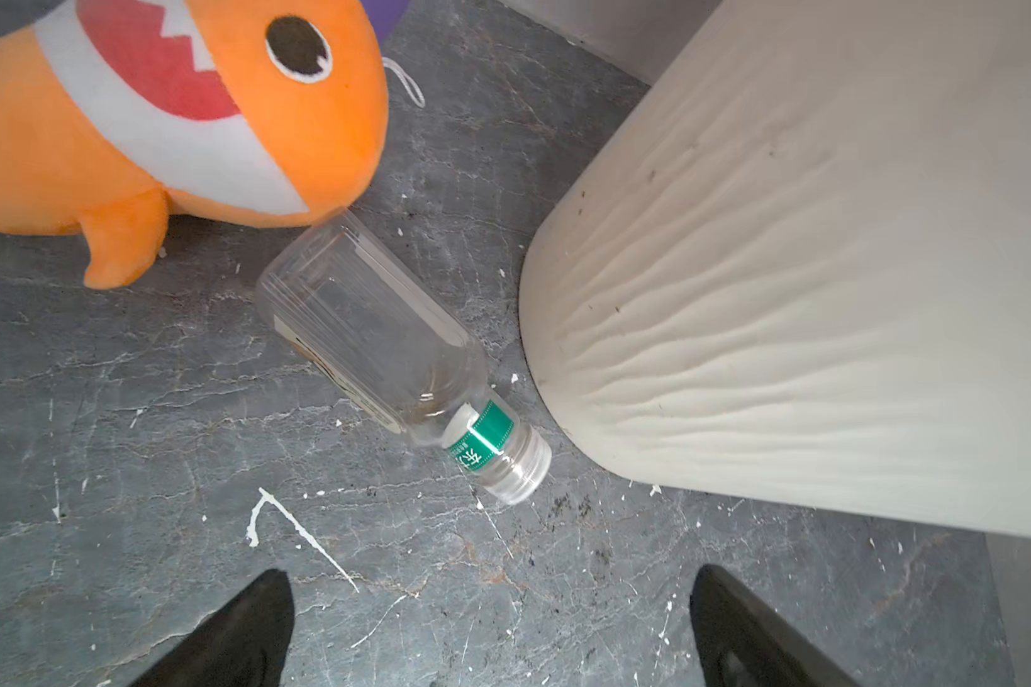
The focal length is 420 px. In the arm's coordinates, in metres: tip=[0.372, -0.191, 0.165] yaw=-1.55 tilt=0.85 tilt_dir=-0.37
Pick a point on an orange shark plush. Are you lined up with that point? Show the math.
Orange shark plush: pixel (140, 110)
Where the gripper would land if lowered straight down: (378, 539)
Error right in the image: about -0.108 m
Error up in the image: about 0.143 m
Image right, in the arm's axes = (cos(yaw), sin(yaw)) = (cos(-1.55), sin(-1.55)) = (0.021, -1.000)
Image up, in the arm's axes = (-sin(yaw), cos(yaw)) = (1.000, 0.021)
Move = error right * image right + error up * image up = -0.108 * (0.021, -1.000) + 0.143 * (1.000, 0.021) = (0.141, 0.111) m
New position = tip + move = (0.372, -0.191) + (0.141, 0.111) = (0.513, -0.080) m
Distance to move = sqrt(0.141^2 + 0.111^2) = 0.179 m
Lined up (within 0.02 m)? 0.179 >= 0.02, so no
